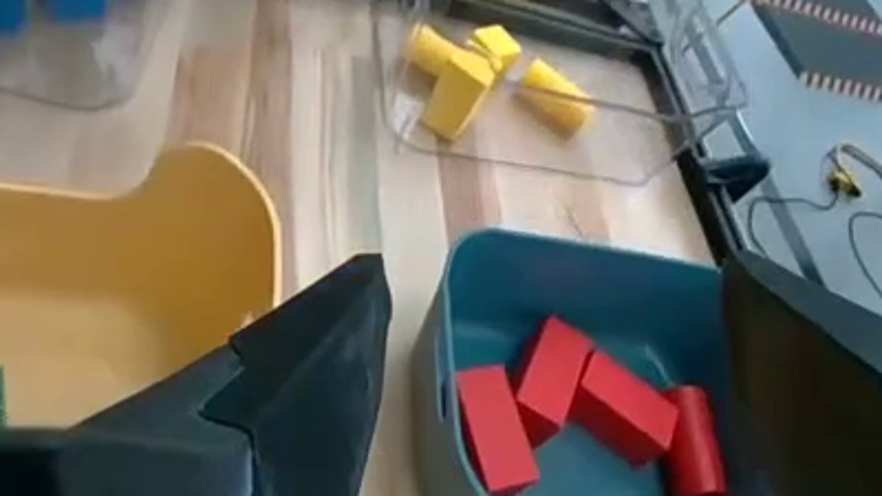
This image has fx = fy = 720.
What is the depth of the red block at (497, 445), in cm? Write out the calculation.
Physical size ≈ 6.1 cm
Edges: (472, 369), (513, 492)
Apparent size = √((513 - 472)² + (492 - 369)²) = 130 px
Distance = focal length · physical size / apparent size = 720 · 6.1 / 130 = 33.8 cm
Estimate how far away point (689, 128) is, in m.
0.588
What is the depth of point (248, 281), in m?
0.286
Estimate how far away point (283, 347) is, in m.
0.075
